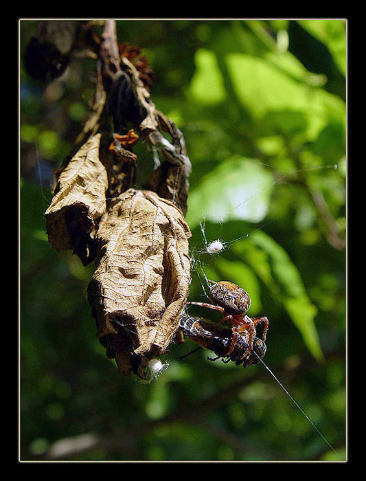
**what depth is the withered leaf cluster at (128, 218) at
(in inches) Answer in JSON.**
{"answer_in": 5.1}

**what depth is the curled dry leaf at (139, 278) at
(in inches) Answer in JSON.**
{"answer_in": 4.7}

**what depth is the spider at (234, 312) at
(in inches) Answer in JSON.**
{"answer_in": 5.3}

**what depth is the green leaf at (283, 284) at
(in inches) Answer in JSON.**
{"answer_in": 7.9}

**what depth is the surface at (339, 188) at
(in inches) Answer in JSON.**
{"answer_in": 10.3}

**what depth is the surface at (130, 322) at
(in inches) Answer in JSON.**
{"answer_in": 4.6}

